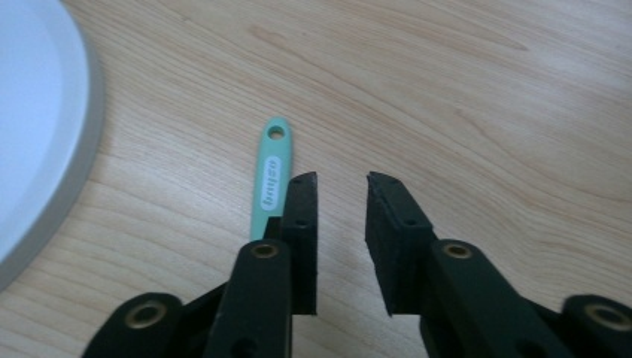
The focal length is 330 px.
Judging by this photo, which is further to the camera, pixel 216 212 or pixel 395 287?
pixel 216 212

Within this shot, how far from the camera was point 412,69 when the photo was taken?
17.1cm

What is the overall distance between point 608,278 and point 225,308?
0.540ft

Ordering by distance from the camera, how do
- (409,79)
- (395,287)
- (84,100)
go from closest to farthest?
(395,287)
(84,100)
(409,79)

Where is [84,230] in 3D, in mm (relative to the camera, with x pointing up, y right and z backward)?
(-22, -97, -135)

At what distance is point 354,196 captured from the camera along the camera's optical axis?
14.5 cm

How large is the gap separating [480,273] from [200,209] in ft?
0.372

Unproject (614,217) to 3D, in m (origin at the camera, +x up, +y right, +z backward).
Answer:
(-0.018, 0.137, -0.147)

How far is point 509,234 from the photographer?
0.142m

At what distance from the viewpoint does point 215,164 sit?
14.8cm

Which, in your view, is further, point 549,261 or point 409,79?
point 409,79

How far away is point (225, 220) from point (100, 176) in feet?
0.198

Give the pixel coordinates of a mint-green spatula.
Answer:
(270, 179)

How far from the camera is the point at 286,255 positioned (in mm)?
68

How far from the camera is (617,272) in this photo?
0.455 feet

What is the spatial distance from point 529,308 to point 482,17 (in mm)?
186

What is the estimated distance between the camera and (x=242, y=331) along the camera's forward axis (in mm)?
49

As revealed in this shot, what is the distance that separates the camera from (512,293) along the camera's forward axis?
57 millimetres
